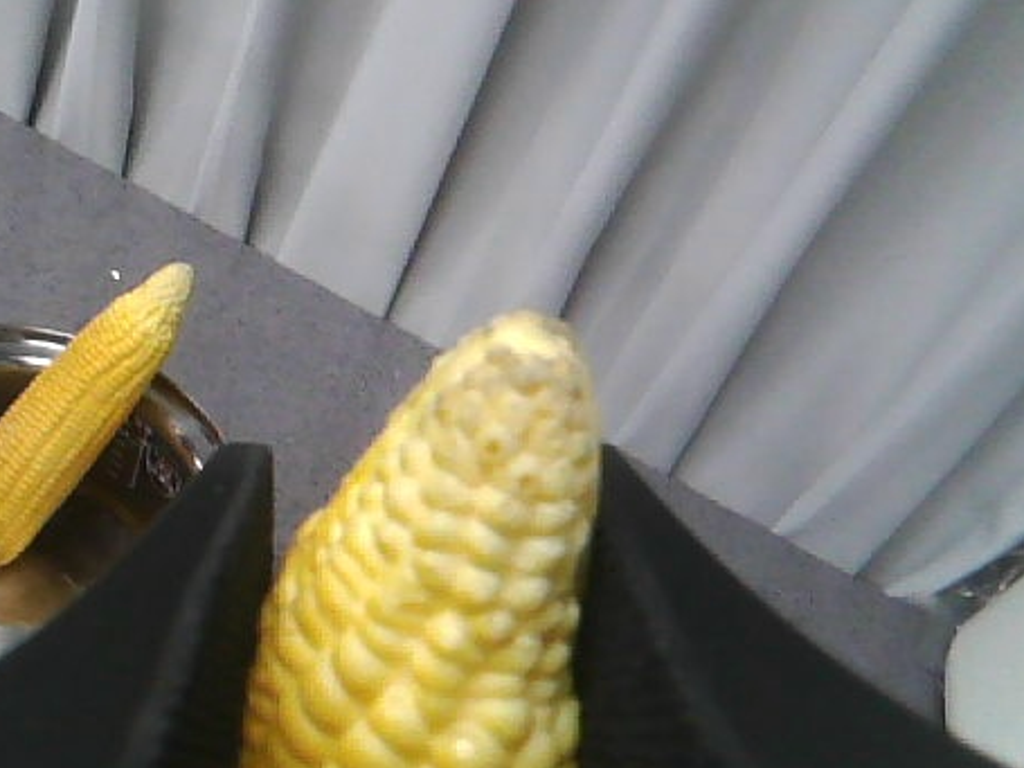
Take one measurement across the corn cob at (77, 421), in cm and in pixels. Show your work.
Actual size: about 4.6 cm
Edges: (31, 383), (104, 443)
Size in the image = sqrt((104 - 31)^2 + (443 - 383)^2) = 94 px
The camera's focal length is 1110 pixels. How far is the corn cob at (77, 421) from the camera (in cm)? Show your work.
Depth = focal length * actual size / size in the image = 1110 * 4.6 / 94 = 54.3 cm
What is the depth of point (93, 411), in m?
0.551
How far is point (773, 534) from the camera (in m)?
0.841
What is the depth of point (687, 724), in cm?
7.2
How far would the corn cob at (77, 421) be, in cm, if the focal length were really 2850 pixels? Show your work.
Depth = focal length * actual size / size in the image = 2850 * 4.6 / 94 = 139.5 cm
